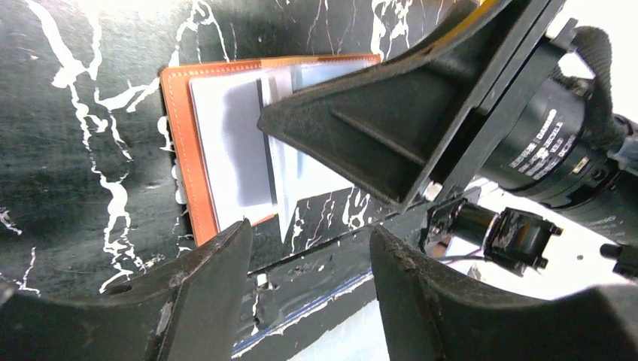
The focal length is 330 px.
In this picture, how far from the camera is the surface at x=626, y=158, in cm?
About 15 centimetres.
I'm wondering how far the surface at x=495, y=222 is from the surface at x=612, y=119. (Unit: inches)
About 15 inches.
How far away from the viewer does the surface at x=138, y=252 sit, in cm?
About 18 centimetres.
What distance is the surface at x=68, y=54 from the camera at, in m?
About 0.13 metres.
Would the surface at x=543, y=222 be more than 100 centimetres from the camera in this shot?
No.
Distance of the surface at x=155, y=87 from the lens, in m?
About 0.16 metres.
